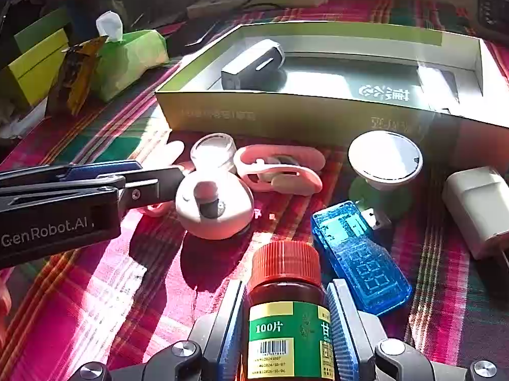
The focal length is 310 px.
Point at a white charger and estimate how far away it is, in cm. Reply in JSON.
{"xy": [490, 219], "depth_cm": 11.7}
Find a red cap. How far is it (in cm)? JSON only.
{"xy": [279, 260], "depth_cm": 11.2}
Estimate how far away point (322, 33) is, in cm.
26.6
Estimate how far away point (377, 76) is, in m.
0.238
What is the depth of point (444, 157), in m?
0.162
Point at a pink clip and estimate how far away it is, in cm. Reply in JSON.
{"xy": [261, 162], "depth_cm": 16.5}
